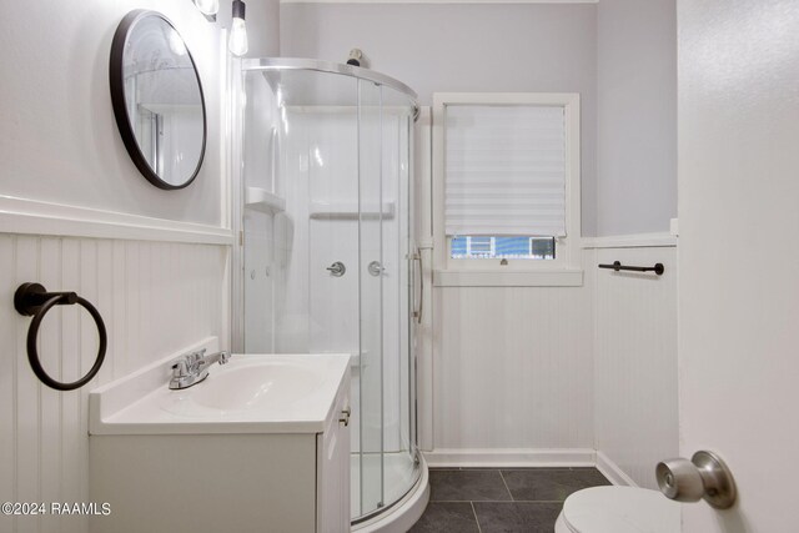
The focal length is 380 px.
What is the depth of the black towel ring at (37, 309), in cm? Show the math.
Edges: (61, 291), (61, 391)
Actual size ≈ 16.4 cm
Size in pixels = 391 - 291 = 100 px
Distance from the camera = focal length * actual size / size in pixels = 380 * 16.4 / 100 = 62.3 cm
